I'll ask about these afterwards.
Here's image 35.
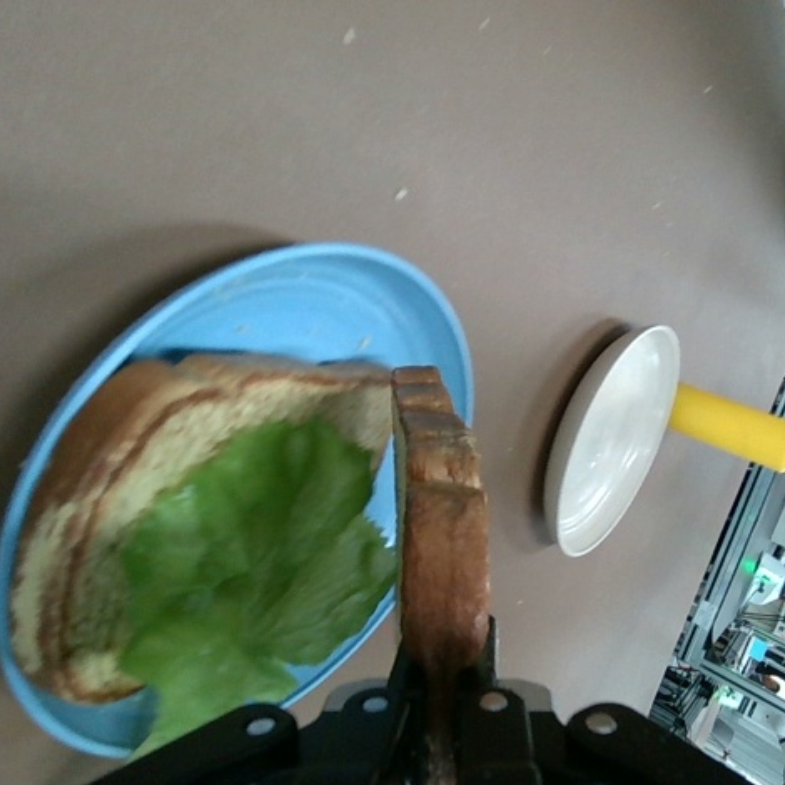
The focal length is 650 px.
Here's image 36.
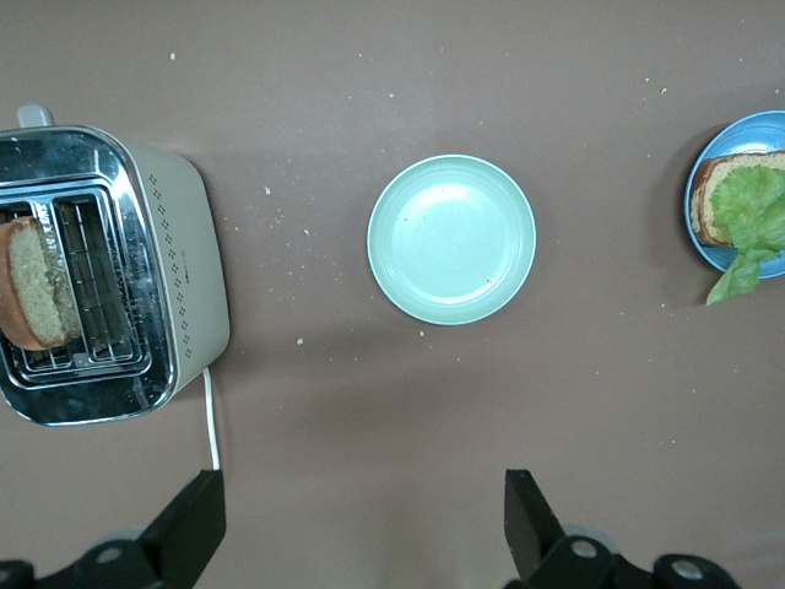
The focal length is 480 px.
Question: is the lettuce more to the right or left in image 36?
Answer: right

